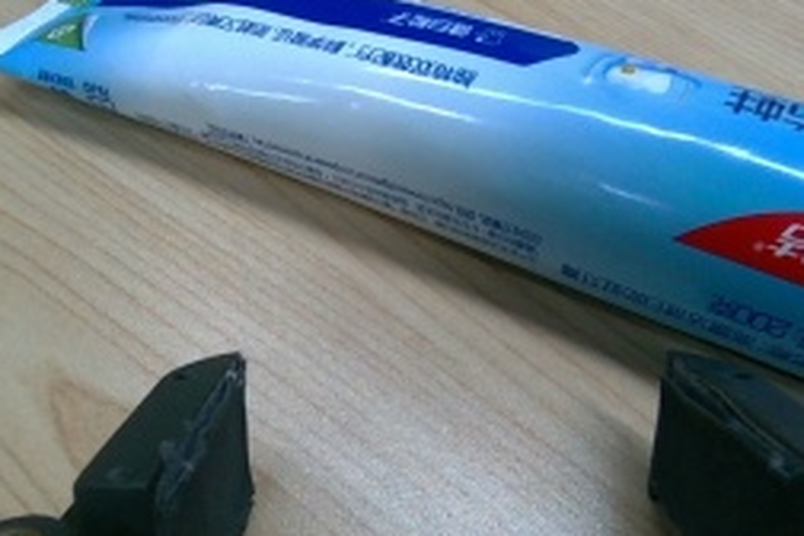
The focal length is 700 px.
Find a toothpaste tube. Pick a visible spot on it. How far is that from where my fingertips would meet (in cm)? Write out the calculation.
Where the fingertips would meet: at (445, 403), depth ~ 11.2 cm
Toothpaste tube: at (547, 126), depth ~ 10.4 cm
Forward = object depth - fingertip depth = 10.4 - 11.2 = -0.8 cm
Right of the fingertips ~ 1.5 cm
Down from the fingertips ~ -4.2 cm
Distance = sqrt(forward**2 + right**2 + down**2) = sqrt((-0.8)**2 + 1.5**2 + (-4.2)**2) = 4.5 cm
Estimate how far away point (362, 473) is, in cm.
10.9
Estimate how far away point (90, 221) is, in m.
0.136
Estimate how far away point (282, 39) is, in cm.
12.2
